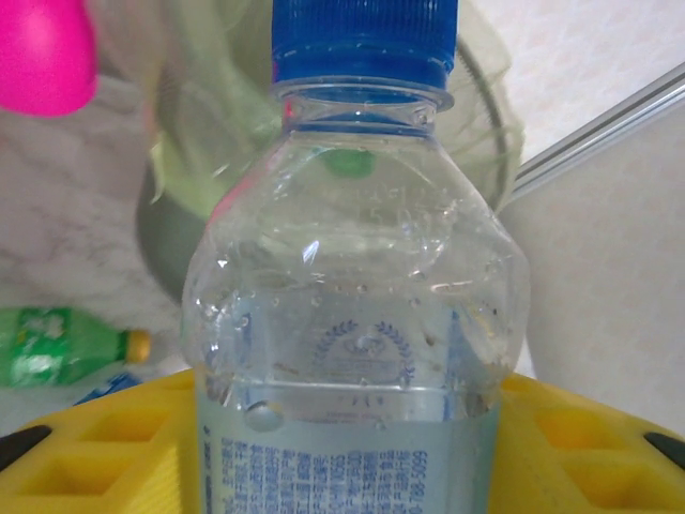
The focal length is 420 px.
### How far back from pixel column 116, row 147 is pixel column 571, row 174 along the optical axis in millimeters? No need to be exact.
298

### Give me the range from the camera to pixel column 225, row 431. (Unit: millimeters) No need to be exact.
57

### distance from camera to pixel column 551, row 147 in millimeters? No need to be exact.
751

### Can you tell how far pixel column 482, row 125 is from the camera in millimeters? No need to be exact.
347

